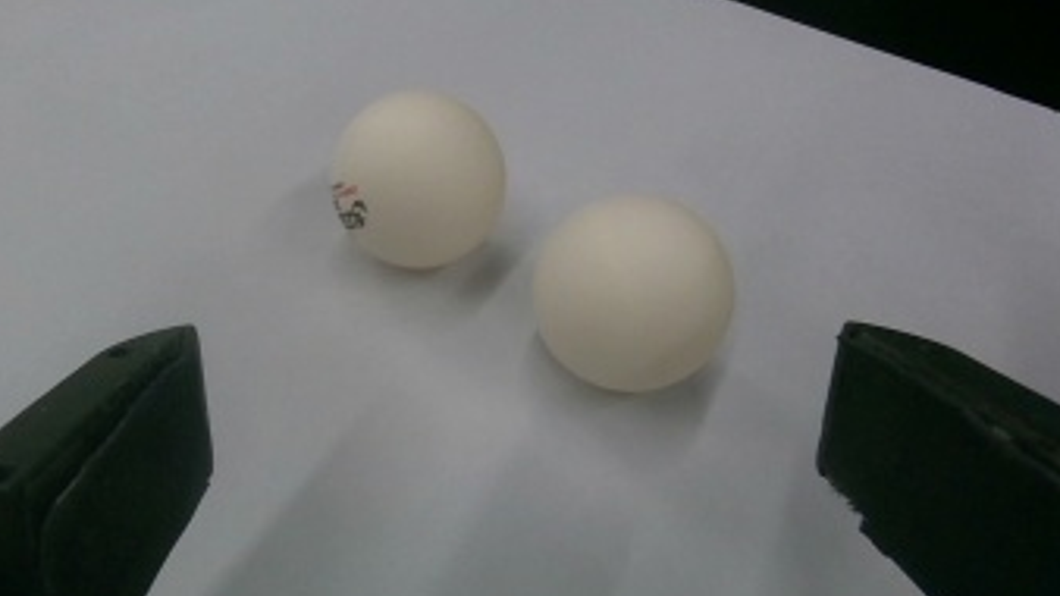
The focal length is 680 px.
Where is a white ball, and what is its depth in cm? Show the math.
Pixel: (631, 283)
Edges: (534, 294), (732, 294)
Size in the image = 732 − 534 = 198 px
True size ≈ 3.7 cm
Depth = focal length × true size ÷ size in the image = 680 × 3.7 ÷ 198 = 12.7 cm
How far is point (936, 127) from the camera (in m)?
0.237
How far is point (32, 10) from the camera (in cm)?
22.8
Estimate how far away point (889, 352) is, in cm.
7.5
